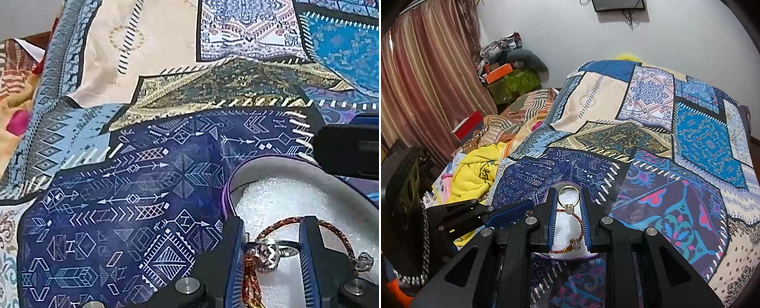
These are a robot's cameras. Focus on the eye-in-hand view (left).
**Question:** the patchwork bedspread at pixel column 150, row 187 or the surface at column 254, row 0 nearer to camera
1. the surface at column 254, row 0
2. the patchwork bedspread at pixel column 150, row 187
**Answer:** 2.

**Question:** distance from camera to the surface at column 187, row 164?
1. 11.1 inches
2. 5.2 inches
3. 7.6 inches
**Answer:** 3.

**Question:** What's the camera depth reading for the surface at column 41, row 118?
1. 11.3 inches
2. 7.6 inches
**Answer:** 1.

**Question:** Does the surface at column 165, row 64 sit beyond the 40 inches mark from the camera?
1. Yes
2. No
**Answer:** 2.

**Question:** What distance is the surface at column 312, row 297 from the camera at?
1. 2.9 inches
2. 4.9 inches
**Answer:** 1.

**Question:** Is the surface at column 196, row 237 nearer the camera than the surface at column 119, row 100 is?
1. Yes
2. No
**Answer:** 1.

